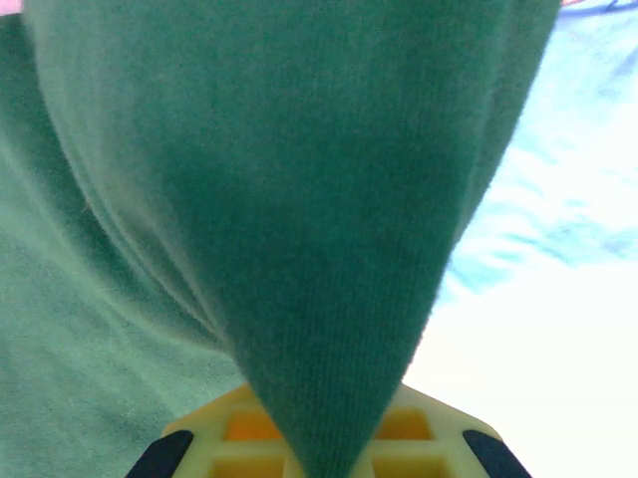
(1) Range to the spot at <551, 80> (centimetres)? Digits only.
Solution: 26.5
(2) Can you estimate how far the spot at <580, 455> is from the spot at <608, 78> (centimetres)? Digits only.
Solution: 27.6
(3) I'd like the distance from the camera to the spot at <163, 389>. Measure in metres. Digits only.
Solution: 0.195
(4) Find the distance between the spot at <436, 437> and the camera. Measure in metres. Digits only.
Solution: 0.061
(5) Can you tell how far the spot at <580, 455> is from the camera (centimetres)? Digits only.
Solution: 28.6
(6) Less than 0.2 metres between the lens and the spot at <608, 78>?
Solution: No.
